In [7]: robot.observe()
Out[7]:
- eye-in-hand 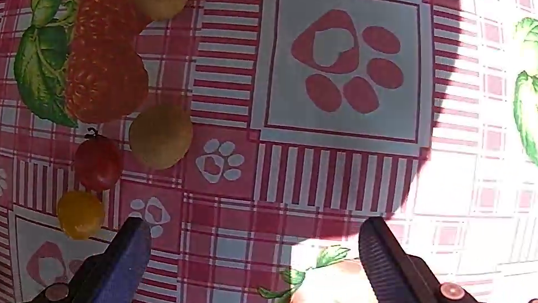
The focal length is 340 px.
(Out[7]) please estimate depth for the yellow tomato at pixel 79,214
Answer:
12.9 cm
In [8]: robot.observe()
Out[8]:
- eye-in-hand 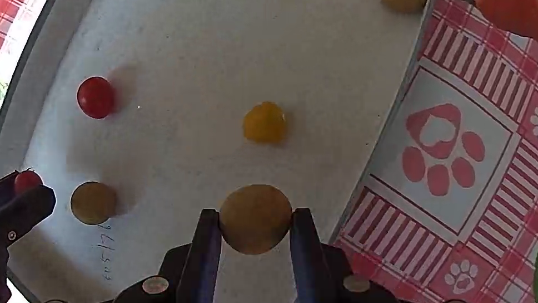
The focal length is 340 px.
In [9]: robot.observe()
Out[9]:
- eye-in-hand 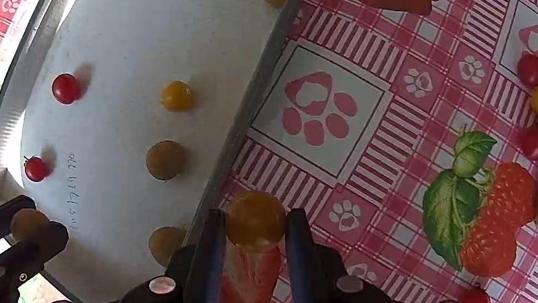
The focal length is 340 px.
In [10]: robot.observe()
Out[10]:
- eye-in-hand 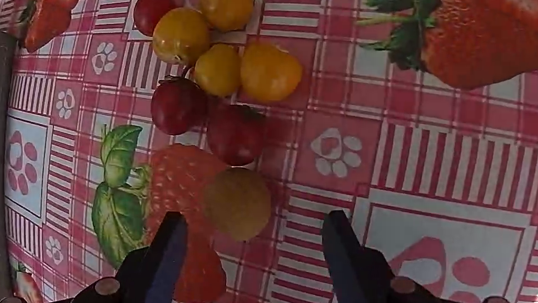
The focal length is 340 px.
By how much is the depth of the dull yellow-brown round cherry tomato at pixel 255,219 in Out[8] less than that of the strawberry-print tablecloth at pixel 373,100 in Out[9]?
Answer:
9.1 cm
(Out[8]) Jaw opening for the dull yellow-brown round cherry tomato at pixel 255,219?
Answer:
2.4 cm
